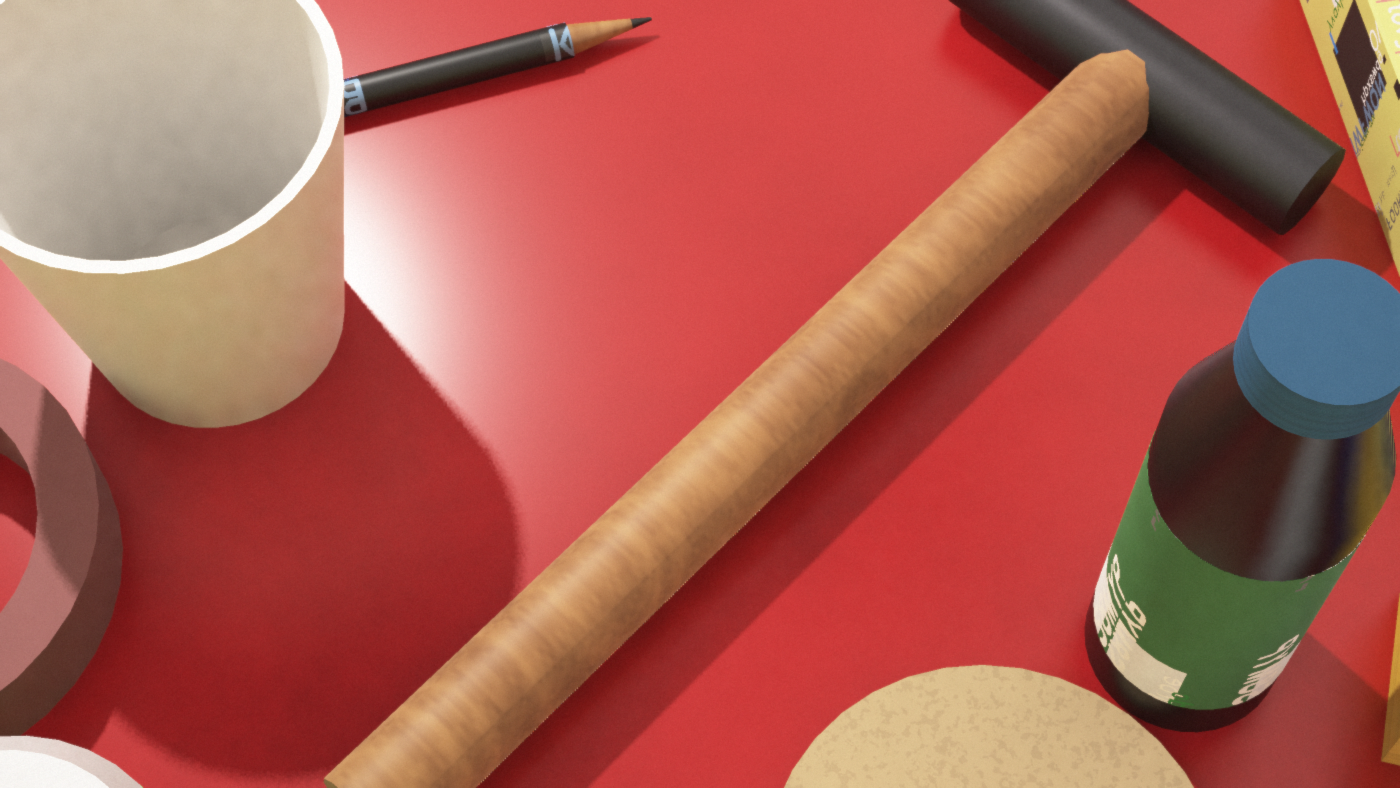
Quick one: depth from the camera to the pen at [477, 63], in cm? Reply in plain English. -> Looking through the camera, the pen at [477, 63] is about 59.1 cm away.
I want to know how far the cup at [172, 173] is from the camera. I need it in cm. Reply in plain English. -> Measured from the camera, the cup at [172, 173] is 55.9 cm away.
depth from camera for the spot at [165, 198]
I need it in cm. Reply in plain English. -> Relative to the camera, the spot at [165, 198] sits at a depth of 56.4 cm.
